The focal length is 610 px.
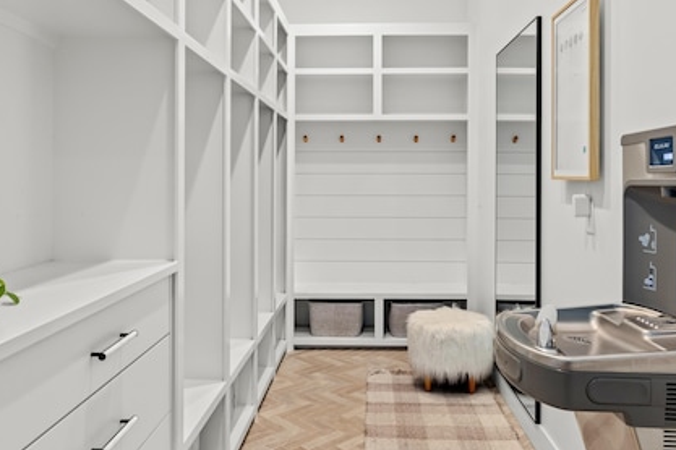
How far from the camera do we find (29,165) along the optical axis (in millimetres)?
1886

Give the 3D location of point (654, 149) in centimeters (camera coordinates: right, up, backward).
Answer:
(84, 20, -159)

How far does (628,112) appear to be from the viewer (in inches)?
74.7

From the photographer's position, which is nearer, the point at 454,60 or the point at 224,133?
the point at 224,133

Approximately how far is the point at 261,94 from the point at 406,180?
177 centimetres

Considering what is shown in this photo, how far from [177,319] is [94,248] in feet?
1.14

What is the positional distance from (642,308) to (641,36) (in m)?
0.81

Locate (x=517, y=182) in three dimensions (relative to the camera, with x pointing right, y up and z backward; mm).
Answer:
(953, 229, -3195)

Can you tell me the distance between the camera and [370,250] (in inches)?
191

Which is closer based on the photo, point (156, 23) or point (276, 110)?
point (156, 23)

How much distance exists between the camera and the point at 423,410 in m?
3.45

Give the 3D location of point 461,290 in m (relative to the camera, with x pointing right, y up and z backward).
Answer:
(0.92, -0.48, -4.57)

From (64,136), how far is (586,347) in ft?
5.50

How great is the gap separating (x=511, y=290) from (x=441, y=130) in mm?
1740

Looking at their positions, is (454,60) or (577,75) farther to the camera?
(454,60)

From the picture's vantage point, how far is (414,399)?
3.61 m

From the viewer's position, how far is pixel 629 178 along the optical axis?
1.77 metres

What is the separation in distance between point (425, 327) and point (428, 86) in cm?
199

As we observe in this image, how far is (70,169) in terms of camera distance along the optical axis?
198 centimetres

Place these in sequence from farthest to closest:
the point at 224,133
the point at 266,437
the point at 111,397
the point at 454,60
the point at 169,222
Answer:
the point at 454,60, the point at 266,437, the point at 224,133, the point at 169,222, the point at 111,397

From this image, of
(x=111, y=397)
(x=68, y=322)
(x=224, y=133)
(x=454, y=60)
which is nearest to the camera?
(x=68, y=322)

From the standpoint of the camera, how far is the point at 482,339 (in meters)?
3.65

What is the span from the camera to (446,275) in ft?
15.9
